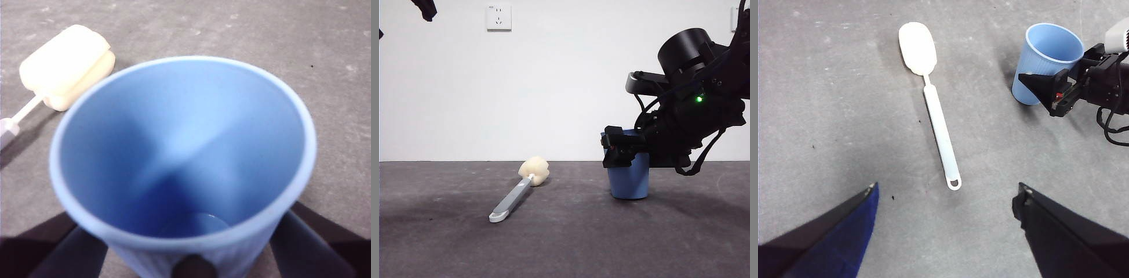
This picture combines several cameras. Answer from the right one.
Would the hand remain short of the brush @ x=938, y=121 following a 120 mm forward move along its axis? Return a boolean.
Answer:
True
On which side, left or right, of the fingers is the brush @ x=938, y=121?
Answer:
Left
